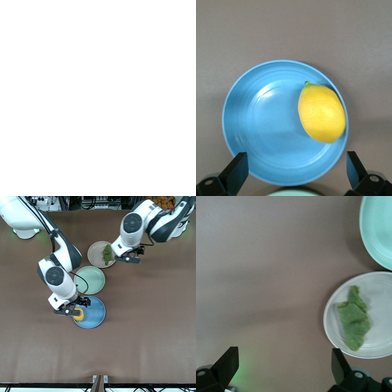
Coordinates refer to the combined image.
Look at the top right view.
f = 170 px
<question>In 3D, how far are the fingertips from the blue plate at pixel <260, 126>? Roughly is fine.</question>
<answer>The blue plate at pixel <260, 126> is 5 in away.</answer>
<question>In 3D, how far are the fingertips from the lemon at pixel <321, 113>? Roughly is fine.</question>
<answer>The lemon at pixel <321, 113> is 2 in away.</answer>
